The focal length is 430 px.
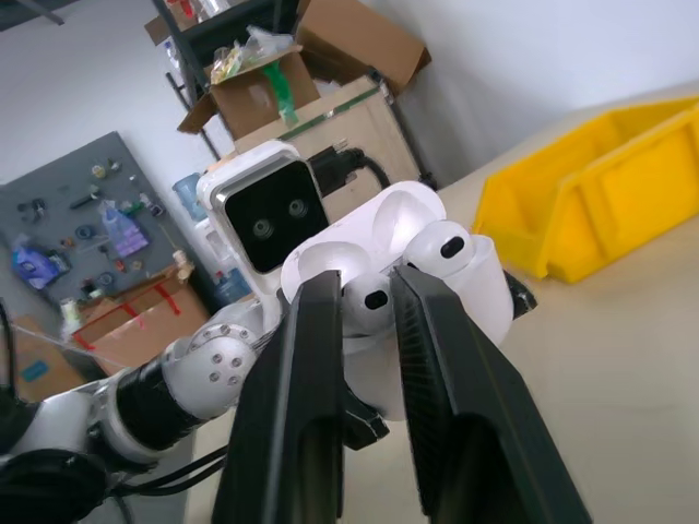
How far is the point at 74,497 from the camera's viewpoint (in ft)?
0.81

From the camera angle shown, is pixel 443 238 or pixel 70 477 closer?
pixel 443 238

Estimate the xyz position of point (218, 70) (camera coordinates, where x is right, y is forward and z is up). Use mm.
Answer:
(-291, 999, 447)

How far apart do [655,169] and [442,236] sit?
0.919 ft

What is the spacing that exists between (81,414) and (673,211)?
0.43m

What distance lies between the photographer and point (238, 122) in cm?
101.4

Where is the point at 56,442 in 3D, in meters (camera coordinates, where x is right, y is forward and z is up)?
(-0.168, 0.248, -0.106)

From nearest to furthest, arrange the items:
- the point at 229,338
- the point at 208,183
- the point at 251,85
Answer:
the point at 208,183, the point at 229,338, the point at 251,85

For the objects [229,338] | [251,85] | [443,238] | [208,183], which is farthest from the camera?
[251,85]

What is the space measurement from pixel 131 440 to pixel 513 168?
382 mm

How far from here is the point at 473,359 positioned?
6.5 cm

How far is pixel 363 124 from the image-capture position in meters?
1.07

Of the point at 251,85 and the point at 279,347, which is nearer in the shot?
the point at 279,347

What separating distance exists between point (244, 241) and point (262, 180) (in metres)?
0.03

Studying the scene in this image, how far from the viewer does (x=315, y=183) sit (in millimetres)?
187

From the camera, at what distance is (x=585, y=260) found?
319 mm

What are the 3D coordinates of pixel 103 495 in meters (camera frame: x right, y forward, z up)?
(-0.147, 0.260, -0.143)

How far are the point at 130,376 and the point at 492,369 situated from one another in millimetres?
266

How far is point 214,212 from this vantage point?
0.589 ft

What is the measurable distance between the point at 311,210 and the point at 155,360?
0.16 metres

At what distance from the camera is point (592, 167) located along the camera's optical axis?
294 millimetres

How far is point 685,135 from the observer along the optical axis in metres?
0.30
